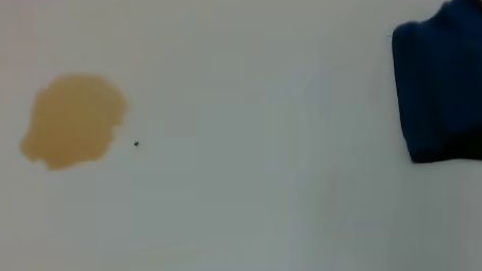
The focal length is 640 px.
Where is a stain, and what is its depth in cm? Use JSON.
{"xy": [77, 116], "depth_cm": 52.8}
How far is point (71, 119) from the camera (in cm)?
52.8
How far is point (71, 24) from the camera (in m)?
0.56
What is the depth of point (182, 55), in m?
0.54
